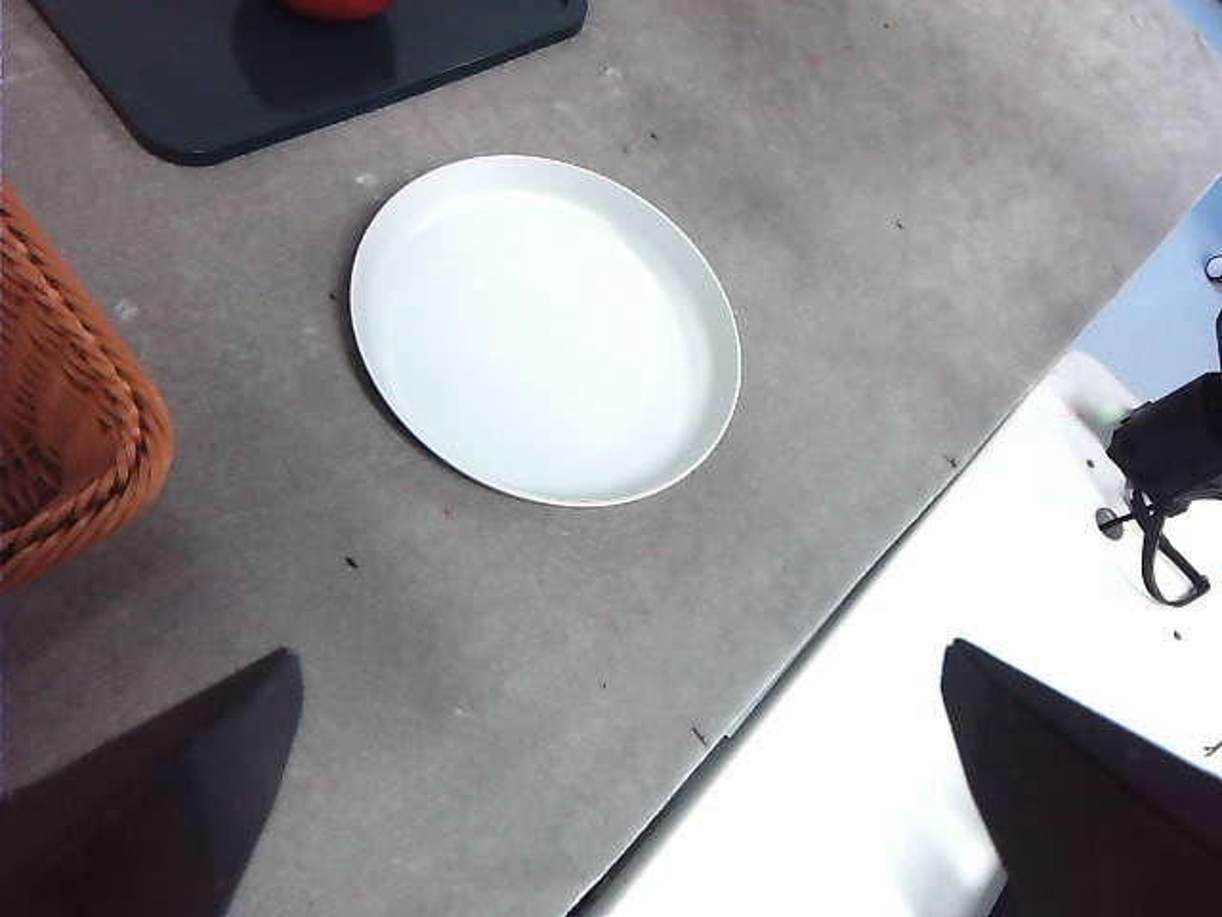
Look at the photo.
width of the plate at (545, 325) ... 19.0 cm
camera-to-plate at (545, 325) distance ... 41.7 cm
